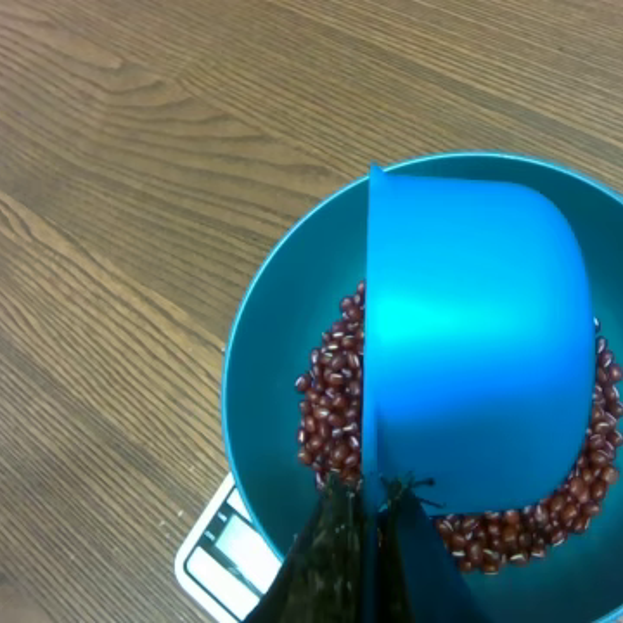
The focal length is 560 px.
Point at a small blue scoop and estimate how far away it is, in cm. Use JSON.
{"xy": [478, 301], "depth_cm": 10.6}
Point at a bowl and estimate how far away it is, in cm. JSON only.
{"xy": [597, 573], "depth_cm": 18.5}
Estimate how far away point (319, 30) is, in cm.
37.5
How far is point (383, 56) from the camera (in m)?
0.360
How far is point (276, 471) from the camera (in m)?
0.206
